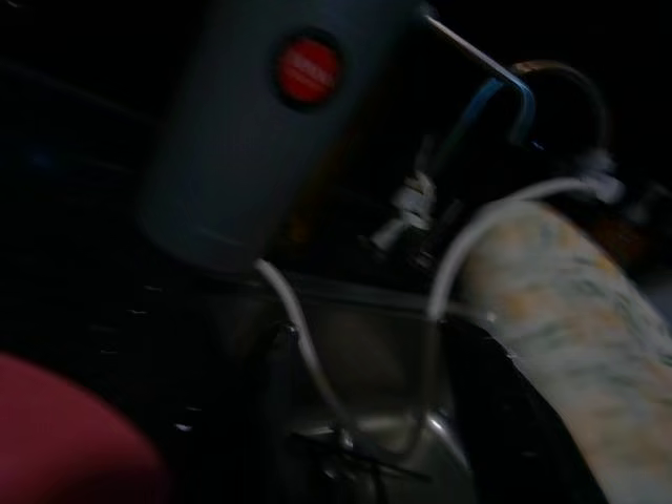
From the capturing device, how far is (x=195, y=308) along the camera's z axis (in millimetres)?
271

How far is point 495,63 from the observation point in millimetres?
306

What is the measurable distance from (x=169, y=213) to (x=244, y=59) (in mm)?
116

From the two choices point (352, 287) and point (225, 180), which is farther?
point (352, 287)

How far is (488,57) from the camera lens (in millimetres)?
305

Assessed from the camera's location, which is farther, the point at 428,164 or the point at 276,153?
the point at 428,164

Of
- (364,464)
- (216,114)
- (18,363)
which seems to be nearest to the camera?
(18,363)

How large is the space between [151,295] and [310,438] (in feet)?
1.174

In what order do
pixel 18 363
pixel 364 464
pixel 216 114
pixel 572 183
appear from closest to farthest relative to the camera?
1. pixel 18 363
2. pixel 216 114
3. pixel 572 183
4. pixel 364 464

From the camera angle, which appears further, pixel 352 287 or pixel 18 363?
pixel 352 287

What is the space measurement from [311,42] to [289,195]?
0.109m

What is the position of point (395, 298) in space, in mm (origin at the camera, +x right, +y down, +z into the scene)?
(67, 66, 553)

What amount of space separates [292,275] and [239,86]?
0.726ft

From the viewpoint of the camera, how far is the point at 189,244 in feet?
0.985

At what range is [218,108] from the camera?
0.266m

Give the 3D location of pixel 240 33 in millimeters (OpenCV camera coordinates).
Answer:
(-61, -127, 250)

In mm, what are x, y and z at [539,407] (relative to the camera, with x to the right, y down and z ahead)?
(35, 29, 76)

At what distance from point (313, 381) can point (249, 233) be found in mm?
186

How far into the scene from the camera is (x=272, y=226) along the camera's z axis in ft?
1.095

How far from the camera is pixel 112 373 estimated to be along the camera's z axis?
19.7 centimetres

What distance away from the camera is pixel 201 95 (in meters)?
0.268

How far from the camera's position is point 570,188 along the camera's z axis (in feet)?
1.501

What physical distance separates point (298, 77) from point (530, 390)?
0.230 metres
